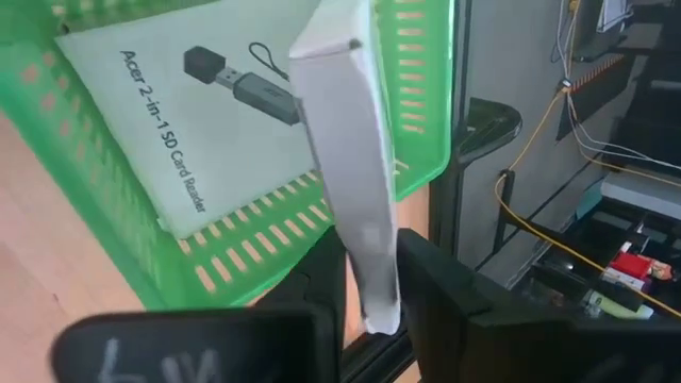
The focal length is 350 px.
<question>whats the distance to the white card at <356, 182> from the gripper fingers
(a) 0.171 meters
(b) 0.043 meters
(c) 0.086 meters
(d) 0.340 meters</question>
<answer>b</answer>
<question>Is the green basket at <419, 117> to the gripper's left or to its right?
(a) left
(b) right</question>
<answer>b</answer>
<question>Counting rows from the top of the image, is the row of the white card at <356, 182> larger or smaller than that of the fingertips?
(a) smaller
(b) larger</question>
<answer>a</answer>
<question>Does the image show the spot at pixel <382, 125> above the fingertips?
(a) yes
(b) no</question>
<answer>a</answer>
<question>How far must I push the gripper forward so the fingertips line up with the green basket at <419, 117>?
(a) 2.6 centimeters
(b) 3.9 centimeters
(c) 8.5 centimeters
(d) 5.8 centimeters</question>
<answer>c</answer>
